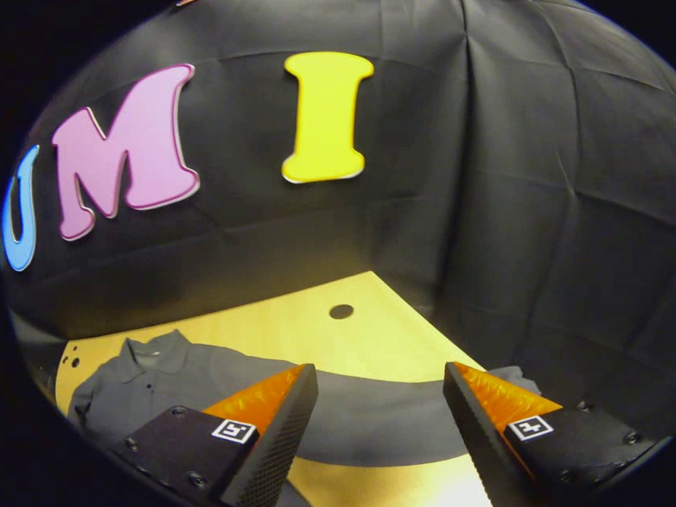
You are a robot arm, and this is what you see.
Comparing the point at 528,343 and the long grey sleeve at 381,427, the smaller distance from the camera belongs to the long grey sleeve at 381,427.
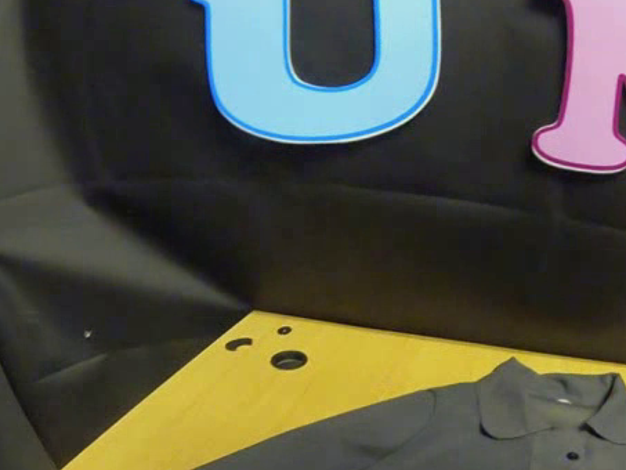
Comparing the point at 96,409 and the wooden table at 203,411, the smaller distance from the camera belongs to the wooden table at 203,411.
